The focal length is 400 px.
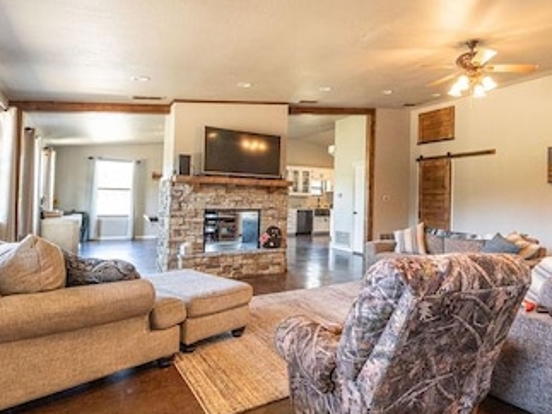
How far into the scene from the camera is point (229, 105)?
6818 millimetres

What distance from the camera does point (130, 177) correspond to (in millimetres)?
11732

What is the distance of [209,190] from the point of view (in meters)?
6.61

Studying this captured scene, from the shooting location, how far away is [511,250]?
3782 mm

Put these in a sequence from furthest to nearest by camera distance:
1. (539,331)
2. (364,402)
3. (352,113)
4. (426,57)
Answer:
(352,113) → (426,57) → (539,331) → (364,402)

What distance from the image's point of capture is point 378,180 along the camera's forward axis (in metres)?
7.34

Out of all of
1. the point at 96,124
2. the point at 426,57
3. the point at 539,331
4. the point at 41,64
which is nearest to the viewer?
the point at 539,331

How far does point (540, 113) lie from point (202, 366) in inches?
212

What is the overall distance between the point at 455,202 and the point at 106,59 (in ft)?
17.9

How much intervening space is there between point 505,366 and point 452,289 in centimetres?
131

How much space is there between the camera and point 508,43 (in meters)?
3.63

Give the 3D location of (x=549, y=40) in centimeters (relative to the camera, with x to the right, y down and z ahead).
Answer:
(280, -171, 348)

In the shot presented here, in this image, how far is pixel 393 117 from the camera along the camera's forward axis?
735 cm

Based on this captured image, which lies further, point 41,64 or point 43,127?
point 43,127

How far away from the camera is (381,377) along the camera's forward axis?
1403 millimetres

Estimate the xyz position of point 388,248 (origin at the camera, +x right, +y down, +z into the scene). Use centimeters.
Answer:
(162, 58, 538)

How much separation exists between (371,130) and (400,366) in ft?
21.0

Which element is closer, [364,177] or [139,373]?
[139,373]

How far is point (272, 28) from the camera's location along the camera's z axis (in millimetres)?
3718

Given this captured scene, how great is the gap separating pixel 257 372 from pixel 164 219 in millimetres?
4159

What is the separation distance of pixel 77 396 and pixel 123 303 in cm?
59

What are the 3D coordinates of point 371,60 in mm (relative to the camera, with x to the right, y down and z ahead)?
(1150, -1703, 4435)

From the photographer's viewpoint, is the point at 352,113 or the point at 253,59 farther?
the point at 352,113
